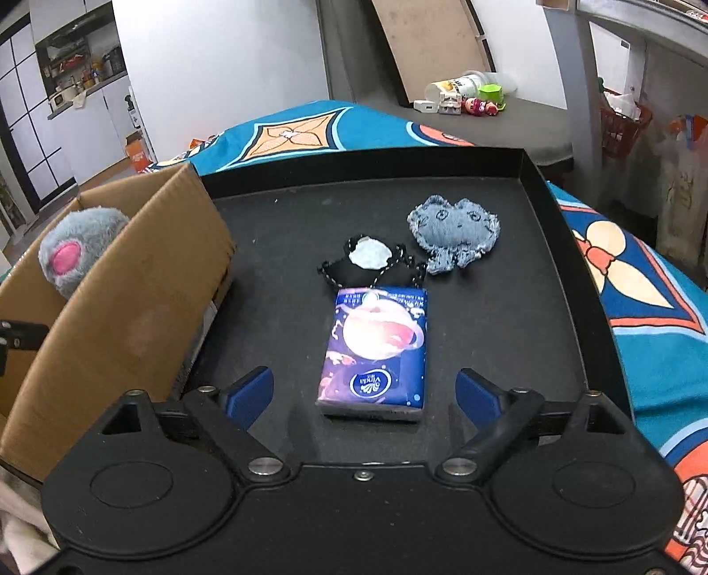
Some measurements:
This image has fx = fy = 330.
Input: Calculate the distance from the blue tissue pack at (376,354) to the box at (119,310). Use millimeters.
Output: Approx. 127 millimeters
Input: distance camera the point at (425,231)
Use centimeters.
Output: Approx. 22.7 centimeters
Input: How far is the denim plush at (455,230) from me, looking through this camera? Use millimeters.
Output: Approx. 219 millimeters
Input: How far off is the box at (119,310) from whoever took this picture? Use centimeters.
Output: Approx. 12.3 centimeters
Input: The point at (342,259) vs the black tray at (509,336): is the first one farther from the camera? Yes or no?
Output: Yes
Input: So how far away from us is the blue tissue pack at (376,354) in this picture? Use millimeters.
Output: Approx. 159 millimeters
